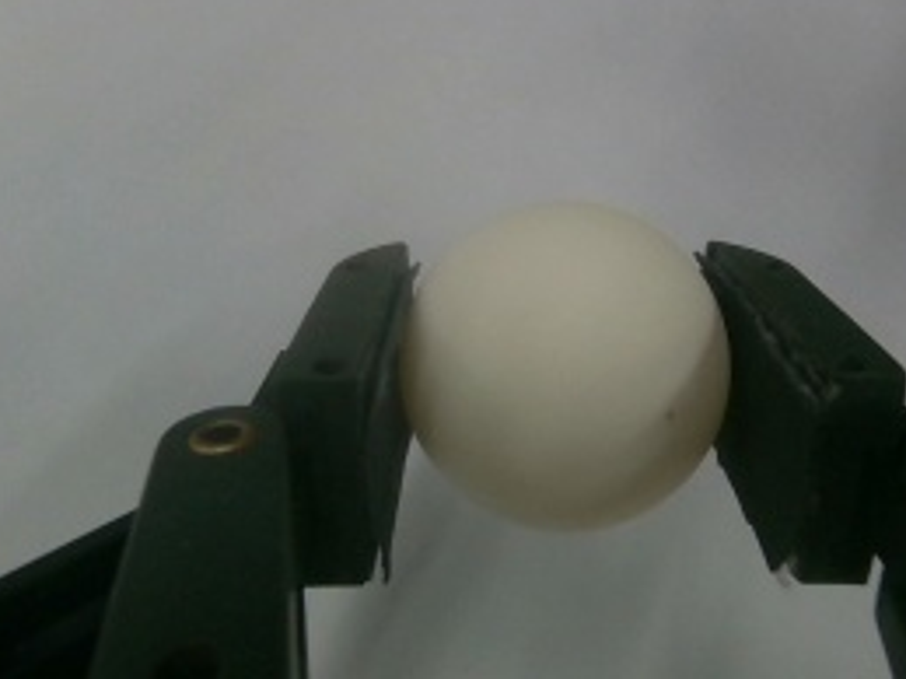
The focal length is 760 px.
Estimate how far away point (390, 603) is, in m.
0.13
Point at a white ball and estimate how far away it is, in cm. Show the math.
Location: (568, 351)
Opposite edges: (566, 204), (566, 526)
Span in pixels = 526 - 204 = 322 px
True span ≈ 3.2 cm
Distance from the camera = focal length · true span / span in pixels = 760 · 3.2 / 322 = 7.6 cm
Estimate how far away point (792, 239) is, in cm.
18.8
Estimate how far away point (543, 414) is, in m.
0.07
